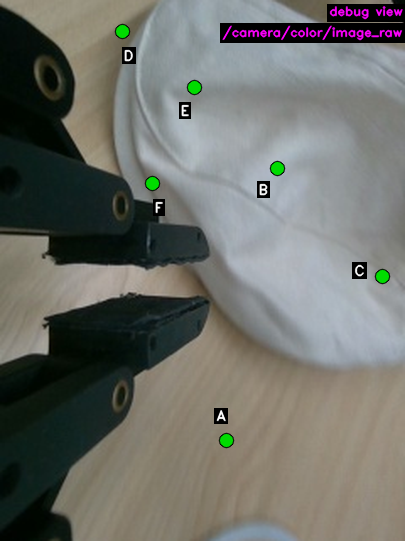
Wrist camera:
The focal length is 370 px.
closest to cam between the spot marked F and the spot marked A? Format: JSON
{"value": "spot marked F"}
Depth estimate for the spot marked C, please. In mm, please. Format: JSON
{"value_mm": 216}
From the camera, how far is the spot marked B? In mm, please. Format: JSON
{"value_mm": 171}
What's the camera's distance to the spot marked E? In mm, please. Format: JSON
{"value_mm": 154}
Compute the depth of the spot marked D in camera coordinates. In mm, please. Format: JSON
{"value_mm": 173}
